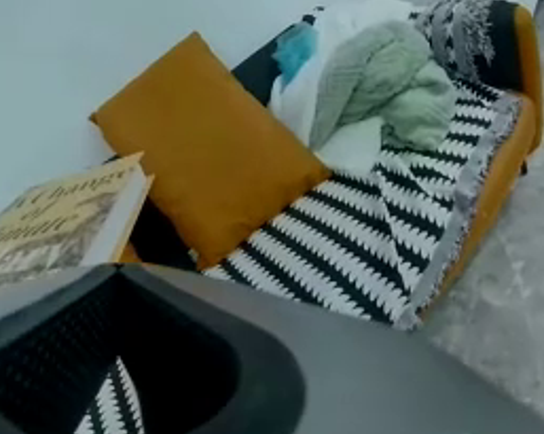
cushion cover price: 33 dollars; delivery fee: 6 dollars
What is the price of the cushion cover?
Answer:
The cushion cover costs 33 dollars.
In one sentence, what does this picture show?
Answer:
It shows a wrist or gripper camera's view of a seat with a patterned throw, an orange cushion, a bundle of pale fabric and a book nearby.
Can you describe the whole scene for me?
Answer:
A sofa or daybed with mustard-orange edges is covered by a black and white patterned throw with a grey fringe, and an orange cushion and some crumpled fabric lie on it. A book is at the left, and a dark gripper part fills the bottom of the view. There is a pale wall behind and a grey floor to the right.
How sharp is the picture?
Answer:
Somewhat soft and blurry.
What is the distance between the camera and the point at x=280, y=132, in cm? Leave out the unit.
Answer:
70.6
